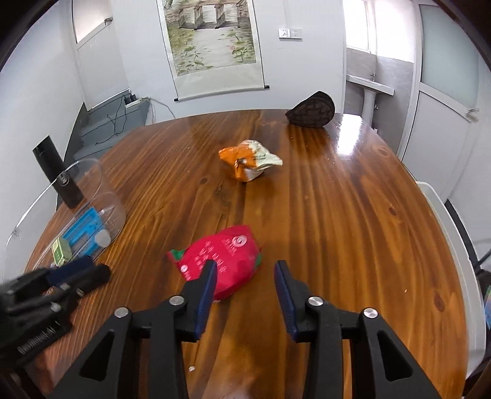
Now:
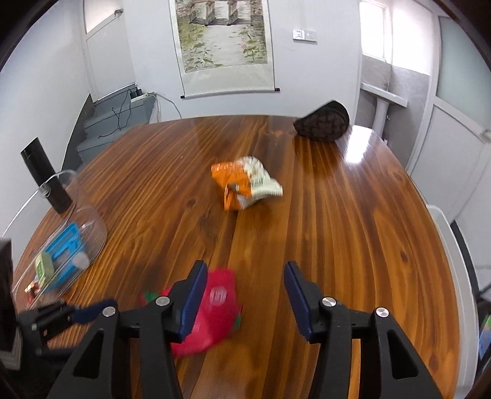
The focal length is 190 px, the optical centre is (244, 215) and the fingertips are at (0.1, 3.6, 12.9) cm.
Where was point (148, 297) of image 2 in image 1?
[175, 255]
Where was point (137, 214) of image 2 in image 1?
[154, 195]
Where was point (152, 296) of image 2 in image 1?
[178, 254]
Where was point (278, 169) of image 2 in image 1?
[276, 150]
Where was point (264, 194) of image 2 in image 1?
[267, 165]
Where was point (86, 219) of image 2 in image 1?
[105, 204]
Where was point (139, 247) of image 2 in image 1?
[160, 220]
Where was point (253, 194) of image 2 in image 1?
[258, 167]
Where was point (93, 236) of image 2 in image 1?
[113, 218]
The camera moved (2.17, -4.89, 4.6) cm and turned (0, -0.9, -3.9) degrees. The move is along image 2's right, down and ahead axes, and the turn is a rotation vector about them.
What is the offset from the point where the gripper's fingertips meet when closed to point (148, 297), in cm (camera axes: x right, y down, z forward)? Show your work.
Match in image 1: (175, 255)
Lens distortion: too large to triangulate
Depth by eye ≈ 17.5 cm
Right of the camera ≈ -10.6 cm
Down from the camera ≈ 9.1 cm
From the fingertips = (right, down, depth) − fingertips = (-10.6, 9.1, 17.5) − (0.1, 3.6, 12.9) = (-10.7, 5.5, 4.6) cm
Between the fingers? no
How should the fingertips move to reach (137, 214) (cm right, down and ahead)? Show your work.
Match in image 1: (154, 195)
Lens distortion: too large to triangulate
Depth by eye ≈ 29.3 cm
Right of the camera ≈ -18.9 cm
Down from the camera ≈ -0.1 cm
From the fingertips = (right, down, depth) − fingertips = (-18.9, -0.1, 29.3) − (0.1, 3.6, 12.9) = (-19.0, -3.7, 16.4) cm
Between the fingers? no
